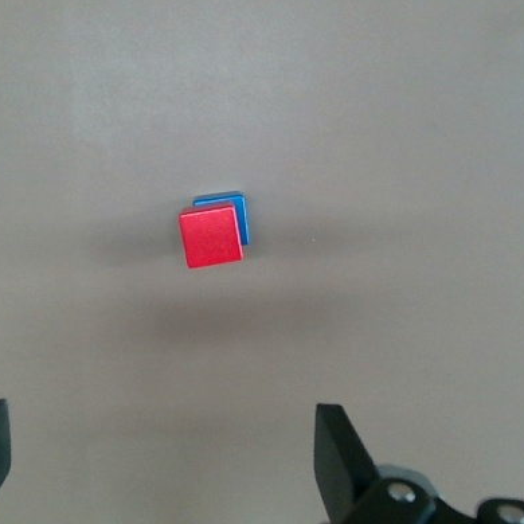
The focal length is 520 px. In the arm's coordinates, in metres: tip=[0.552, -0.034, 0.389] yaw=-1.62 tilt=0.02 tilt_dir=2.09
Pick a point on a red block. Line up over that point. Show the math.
Red block: at (207, 226)
Spot straight below the gripper: (191, 251)
Offset right in the picture ≈ 0.014 m
Offset up in the picture ≈ 0.022 m
Picture right, in the arm's axes = (cos(yaw), sin(yaw)) = (cos(-1.62), sin(-1.62)) = (-0.049, -0.999)
Picture up, in the arm's axes = (-sin(yaw), cos(yaw)) = (0.999, -0.049)
Move = offset right × picture right + offset up × picture up = 0.014 × (-0.049, -0.999) + 0.022 × (0.999, -0.049) = (0.021, -0.015) m
New position = tip + move = (0.552, -0.034) + (0.021, -0.015) = (0.573, -0.049) m
Distance to move = √(0.021² + (-0.015)²) = 0.026 m
Lined up before the move (within 0.02 m)? 0.026 ≥ 0.02, so no
